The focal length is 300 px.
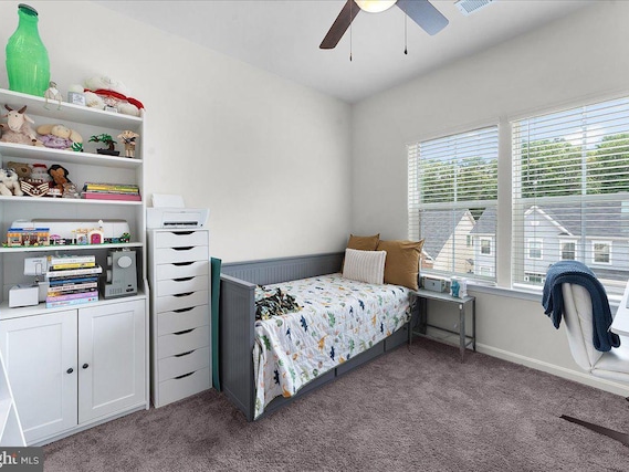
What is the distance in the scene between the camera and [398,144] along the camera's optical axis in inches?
133

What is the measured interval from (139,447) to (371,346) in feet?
5.53

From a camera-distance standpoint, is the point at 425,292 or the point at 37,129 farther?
the point at 425,292

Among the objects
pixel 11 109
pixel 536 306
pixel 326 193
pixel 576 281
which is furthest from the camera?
pixel 326 193

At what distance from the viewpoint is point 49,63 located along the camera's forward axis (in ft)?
5.97

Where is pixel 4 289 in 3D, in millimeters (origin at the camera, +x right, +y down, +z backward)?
(-1855, 317, -1840)

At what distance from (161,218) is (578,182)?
3.09 meters

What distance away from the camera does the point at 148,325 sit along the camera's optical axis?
2.00 metres

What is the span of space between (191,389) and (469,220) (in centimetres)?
277

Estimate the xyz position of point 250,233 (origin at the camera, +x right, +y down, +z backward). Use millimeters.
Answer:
(-624, -23, -2945)

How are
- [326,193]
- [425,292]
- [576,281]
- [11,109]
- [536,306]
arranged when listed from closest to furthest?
[576,281], [11,109], [536,306], [425,292], [326,193]

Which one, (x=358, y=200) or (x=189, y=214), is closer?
(x=189, y=214)

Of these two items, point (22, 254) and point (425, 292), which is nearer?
point (22, 254)

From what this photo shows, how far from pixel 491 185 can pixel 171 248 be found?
272 centimetres

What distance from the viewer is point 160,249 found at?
6.63 ft

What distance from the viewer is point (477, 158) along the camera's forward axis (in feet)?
9.24

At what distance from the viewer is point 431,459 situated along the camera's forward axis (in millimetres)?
1532

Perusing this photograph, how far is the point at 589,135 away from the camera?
7.18 feet

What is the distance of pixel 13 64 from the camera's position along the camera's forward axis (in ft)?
5.49

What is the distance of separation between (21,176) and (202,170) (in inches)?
44.6

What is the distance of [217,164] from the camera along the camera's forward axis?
2.71 m

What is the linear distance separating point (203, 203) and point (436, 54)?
2.50 meters

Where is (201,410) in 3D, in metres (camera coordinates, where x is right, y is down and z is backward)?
(-0.73, 1.13, -1.96)
